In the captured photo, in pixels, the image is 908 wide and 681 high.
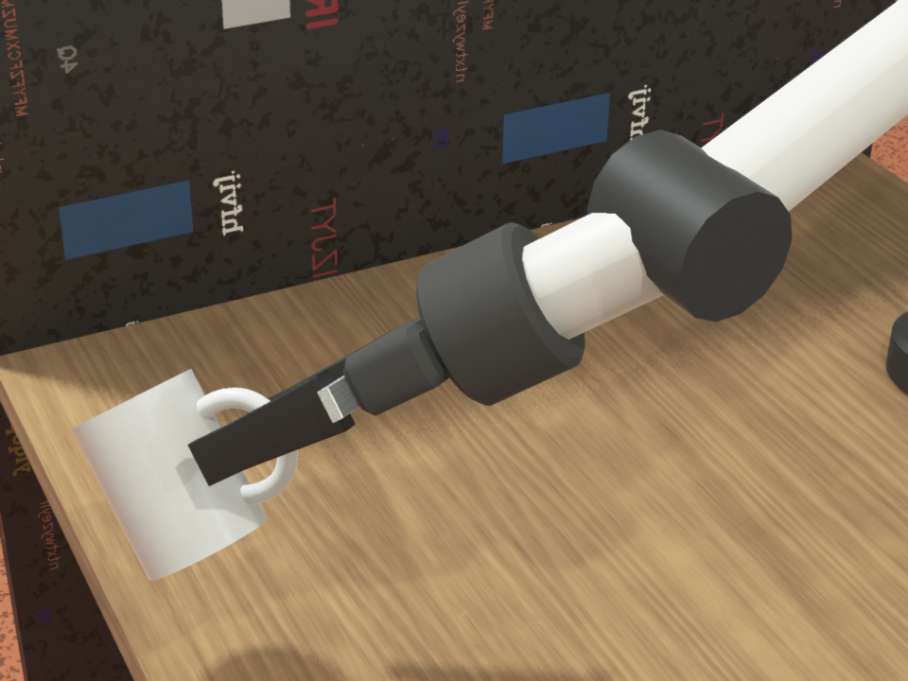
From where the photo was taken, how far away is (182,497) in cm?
81.9

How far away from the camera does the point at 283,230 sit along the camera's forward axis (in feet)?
3.912

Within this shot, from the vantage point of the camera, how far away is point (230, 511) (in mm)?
827

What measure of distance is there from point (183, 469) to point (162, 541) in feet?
0.117

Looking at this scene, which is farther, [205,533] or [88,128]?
[88,128]

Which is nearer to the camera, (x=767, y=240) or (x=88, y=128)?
(x=767, y=240)

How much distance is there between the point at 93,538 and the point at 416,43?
1.323 feet

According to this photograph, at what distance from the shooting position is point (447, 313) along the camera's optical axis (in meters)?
0.755

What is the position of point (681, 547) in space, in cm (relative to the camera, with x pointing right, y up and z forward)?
(13.0, -11.8, 98.9)

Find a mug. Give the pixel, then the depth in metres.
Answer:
(170, 477), 0.818 metres

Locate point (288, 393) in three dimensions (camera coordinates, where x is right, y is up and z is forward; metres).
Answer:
(-0.073, -0.024, 0.765)

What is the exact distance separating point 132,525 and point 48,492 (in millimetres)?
240

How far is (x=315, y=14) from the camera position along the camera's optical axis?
1119 mm

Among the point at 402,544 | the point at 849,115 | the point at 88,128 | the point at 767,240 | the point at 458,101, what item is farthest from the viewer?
the point at 458,101

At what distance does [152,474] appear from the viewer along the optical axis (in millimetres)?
817

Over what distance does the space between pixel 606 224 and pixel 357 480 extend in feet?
1.130

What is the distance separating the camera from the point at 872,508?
1021mm

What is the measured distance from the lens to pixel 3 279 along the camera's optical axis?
111.4cm
